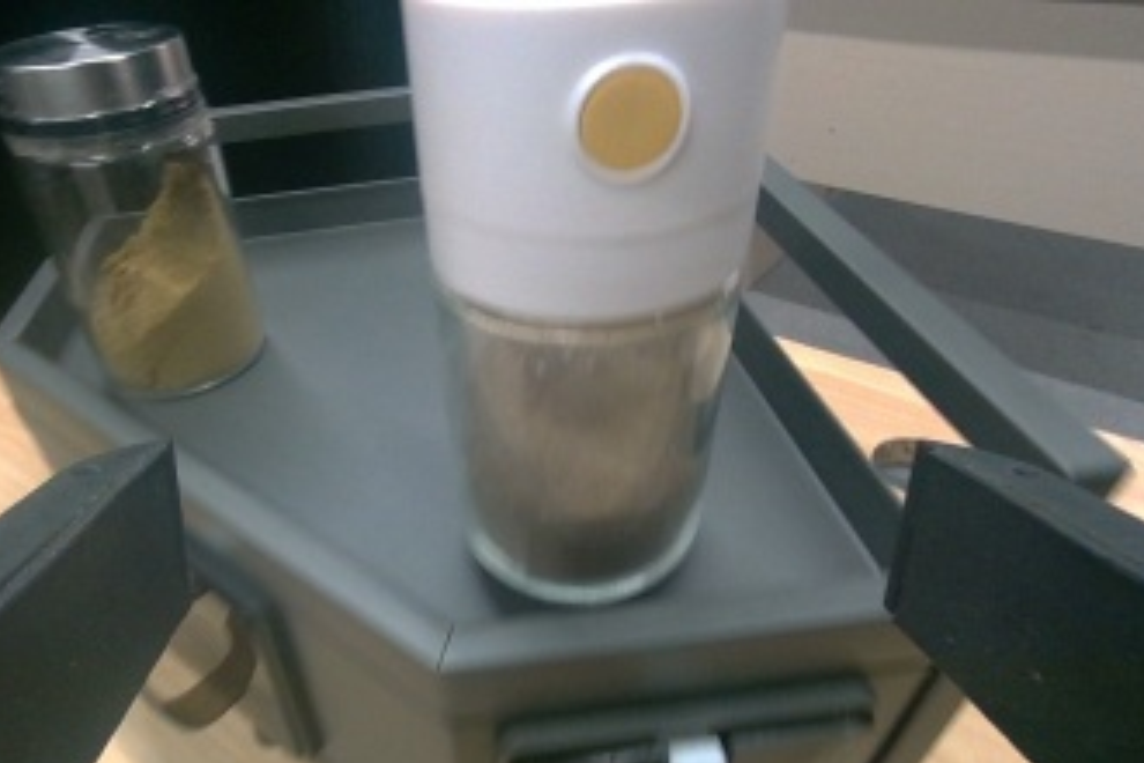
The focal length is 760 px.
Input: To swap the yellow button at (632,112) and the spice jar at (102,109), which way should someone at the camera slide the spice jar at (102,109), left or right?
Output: right
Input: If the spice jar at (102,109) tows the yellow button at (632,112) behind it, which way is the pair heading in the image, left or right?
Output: left
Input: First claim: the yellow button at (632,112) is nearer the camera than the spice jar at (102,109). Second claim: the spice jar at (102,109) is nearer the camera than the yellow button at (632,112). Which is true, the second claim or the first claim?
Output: the first claim
